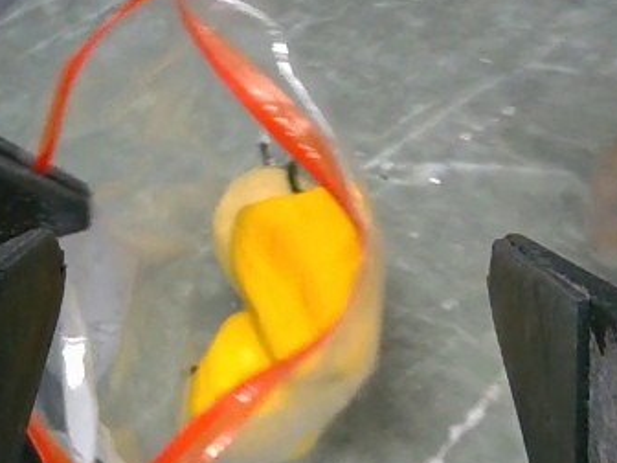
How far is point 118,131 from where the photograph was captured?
53.1 cm

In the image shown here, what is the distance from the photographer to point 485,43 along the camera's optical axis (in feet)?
1.518

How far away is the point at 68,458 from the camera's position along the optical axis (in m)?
0.242

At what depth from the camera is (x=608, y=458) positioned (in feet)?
0.315

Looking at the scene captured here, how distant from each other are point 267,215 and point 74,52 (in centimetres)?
33.2

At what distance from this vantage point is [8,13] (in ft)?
1.992

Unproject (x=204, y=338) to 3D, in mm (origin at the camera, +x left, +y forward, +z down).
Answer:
(65, 460, 66)

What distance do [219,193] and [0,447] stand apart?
0.373 metres

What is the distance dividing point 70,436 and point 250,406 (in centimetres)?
7.7

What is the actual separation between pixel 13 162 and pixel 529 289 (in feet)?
0.587

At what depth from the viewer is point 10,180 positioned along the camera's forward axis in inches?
9.18

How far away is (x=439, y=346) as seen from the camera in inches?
16.36

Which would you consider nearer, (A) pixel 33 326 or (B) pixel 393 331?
(A) pixel 33 326

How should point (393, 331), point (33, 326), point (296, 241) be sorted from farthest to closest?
point (393, 331), point (296, 241), point (33, 326)

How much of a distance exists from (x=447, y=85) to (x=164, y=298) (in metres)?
0.230

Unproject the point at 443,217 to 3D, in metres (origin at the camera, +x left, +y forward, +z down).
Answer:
(-0.081, 0.437, -0.009)

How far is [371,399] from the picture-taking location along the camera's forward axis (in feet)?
1.370

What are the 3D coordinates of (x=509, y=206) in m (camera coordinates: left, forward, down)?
(-0.118, 0.427, -0.015)

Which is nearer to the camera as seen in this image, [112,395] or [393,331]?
[393,331]

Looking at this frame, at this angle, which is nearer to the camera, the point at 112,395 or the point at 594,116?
the point at 594,116

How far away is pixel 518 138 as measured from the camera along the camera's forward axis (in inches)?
17.21

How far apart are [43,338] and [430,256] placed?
0.317 meters

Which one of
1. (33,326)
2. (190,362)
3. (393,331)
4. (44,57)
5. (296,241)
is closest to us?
(33,326)
